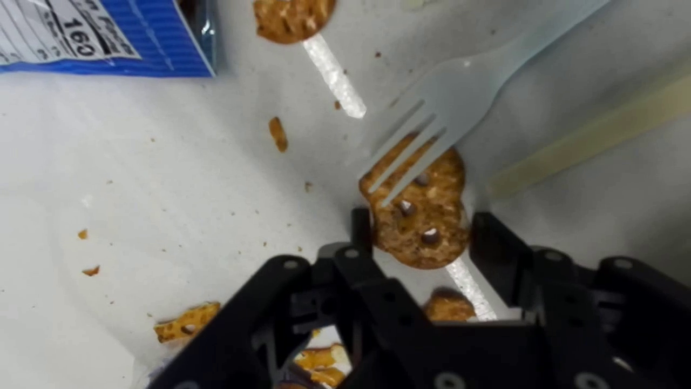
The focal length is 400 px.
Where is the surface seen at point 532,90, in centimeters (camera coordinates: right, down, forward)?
(6.7, -3.8, 14.4)

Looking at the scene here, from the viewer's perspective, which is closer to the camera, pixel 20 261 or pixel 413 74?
pixel 413 74

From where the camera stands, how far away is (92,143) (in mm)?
165

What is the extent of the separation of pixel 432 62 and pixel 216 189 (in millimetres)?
101

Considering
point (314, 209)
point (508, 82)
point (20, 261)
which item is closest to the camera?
point (508, 82)

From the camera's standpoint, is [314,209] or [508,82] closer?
[508,82]

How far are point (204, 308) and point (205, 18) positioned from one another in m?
0.13

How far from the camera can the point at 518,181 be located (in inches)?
6.18

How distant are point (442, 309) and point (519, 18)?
122 millimetres

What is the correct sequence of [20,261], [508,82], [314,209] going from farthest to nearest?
[20,261]
[314,209]
[508,82]

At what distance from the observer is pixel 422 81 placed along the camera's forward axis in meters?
0.14

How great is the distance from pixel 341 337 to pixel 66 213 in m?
0.14

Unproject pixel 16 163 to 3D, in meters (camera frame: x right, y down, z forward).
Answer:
(-0.144, -0.014, 0.172)

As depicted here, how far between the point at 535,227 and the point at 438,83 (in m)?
0.07

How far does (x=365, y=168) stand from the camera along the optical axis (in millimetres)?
159

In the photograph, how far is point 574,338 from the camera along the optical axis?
0.08 meters

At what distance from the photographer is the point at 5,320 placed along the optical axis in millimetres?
209

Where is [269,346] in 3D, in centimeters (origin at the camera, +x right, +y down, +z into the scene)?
(-1.9, 3.7, 9.7)

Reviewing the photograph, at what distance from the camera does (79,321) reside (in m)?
0.20

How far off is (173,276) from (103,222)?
39 mm

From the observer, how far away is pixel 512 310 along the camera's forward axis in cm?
18.1

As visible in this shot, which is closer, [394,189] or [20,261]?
[394,189]

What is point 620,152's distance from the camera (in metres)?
0.15
